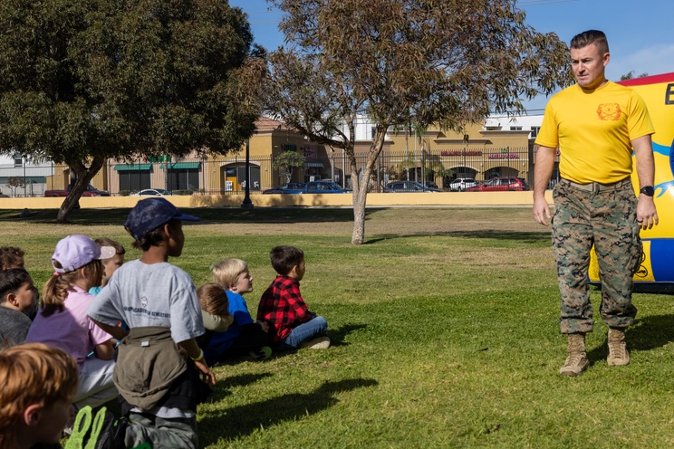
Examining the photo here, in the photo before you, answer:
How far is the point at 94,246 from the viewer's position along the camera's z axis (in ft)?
16.9

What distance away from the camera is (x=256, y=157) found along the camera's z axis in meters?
65.1

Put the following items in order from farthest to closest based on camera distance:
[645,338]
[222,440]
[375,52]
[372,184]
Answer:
[372,184] > [375,52] > [645,338] > [222,440]

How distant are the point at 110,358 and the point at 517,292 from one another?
19.5 ft

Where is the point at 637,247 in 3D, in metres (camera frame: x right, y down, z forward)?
(1.97, 0.15, 5.65)

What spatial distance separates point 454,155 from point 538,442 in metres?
65.6

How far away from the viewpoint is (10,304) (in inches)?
200

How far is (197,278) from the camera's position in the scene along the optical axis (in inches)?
451

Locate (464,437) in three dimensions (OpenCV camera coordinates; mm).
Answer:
(640, 1073, 4323)

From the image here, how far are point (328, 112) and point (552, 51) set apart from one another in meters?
5.12

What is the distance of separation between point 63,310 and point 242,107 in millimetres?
15769

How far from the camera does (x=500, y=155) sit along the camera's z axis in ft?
202

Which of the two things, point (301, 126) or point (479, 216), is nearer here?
point (301, 126)

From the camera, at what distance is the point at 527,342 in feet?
22.1

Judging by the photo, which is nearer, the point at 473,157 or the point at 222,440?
the point at 222,440

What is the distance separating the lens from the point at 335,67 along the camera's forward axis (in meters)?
18.1

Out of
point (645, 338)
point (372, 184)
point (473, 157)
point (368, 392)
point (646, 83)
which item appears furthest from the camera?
point (473, 157)

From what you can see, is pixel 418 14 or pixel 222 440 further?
pixel 418 14

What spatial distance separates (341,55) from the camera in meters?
17.9

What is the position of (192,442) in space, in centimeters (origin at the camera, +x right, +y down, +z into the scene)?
(-71, 108, 423)

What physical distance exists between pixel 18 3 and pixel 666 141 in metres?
22.0

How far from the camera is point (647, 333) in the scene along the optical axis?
7.10 metres

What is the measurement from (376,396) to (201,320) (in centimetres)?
155
